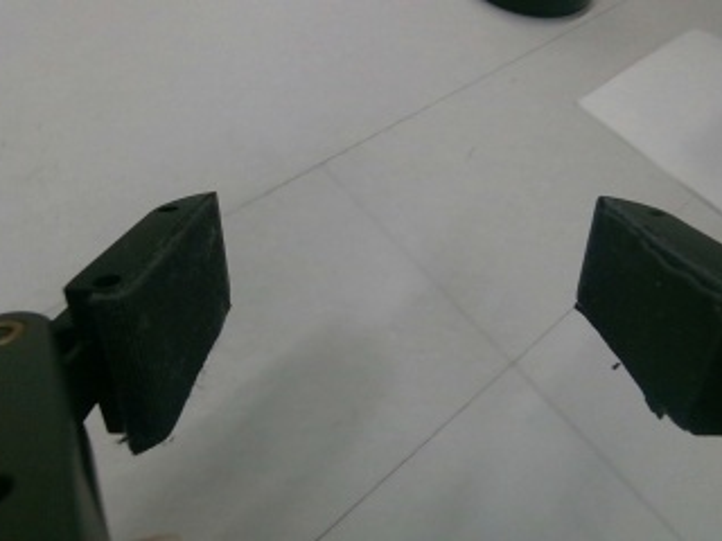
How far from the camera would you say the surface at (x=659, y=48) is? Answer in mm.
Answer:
224 millimetres
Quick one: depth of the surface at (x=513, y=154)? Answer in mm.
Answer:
183 millimetres
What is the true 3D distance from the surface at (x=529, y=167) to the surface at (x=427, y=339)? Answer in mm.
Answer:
81 millimetres
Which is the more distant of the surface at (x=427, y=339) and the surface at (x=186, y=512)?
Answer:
the surface at (x=427, y=339)
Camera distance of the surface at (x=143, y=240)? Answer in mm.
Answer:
79 millimetres
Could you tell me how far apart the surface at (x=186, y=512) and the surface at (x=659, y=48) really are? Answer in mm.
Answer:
265 millimetres
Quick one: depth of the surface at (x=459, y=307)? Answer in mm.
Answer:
148 millimetres
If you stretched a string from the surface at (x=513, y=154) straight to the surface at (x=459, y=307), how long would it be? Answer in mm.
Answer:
71 millimetres
